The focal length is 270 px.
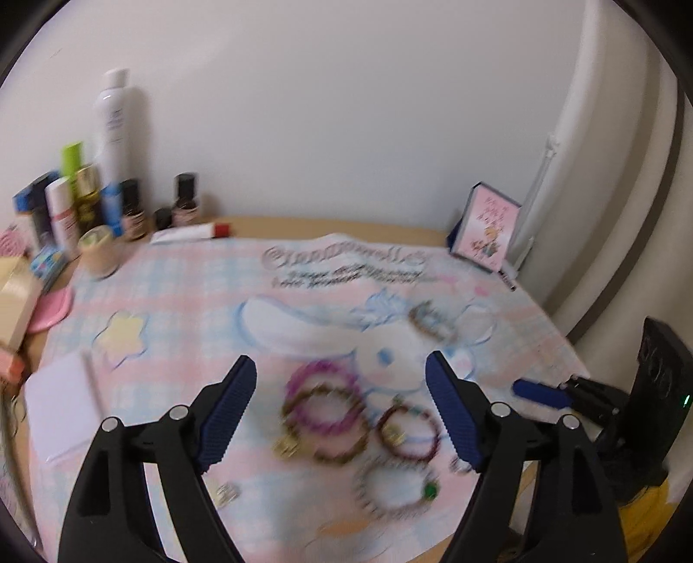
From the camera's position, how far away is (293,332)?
0.840 ft

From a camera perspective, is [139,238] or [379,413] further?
[139,238]

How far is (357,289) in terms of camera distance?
1.070 ft

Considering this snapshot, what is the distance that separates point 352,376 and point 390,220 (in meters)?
0.391

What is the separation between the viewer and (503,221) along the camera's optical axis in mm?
449

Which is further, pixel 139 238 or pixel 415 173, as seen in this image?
pixel 415 173

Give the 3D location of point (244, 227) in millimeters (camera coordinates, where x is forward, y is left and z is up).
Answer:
(379, 149, 97)

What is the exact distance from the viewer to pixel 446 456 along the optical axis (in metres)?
0.190

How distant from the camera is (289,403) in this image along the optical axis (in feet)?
0.645

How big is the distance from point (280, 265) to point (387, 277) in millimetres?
148

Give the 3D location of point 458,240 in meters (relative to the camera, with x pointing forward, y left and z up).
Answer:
(0.479, -0.225, 0.099)

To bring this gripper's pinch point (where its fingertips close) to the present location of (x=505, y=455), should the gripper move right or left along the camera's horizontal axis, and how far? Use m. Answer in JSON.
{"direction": "right", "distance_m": 0.044}

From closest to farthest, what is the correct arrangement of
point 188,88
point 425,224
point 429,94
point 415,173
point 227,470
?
1. point 227,470
2. point 188,88
3. point 429,94
4. point 415,173
5. point 425,224

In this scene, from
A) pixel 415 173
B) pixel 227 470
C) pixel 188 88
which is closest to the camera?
pixel 227 470

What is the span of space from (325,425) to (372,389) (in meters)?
0.060

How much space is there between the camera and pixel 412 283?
0.383 m

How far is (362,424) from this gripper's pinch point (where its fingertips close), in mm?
107

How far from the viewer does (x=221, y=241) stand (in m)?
0.330

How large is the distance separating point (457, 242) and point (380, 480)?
440 mm

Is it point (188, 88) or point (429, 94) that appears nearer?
point (188, 88)

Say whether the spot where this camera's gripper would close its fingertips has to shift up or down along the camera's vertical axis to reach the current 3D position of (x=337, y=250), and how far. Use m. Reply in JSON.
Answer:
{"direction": "up", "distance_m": 0.091}

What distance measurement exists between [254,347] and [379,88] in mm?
421

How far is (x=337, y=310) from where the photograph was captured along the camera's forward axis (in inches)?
11.70

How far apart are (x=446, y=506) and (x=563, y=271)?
703mm

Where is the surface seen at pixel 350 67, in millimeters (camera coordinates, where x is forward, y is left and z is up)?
(301, -12, 342)

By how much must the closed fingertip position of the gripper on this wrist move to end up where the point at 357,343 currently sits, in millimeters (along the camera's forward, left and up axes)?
(138, -15, -19)

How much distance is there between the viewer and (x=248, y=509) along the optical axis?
12.5cm
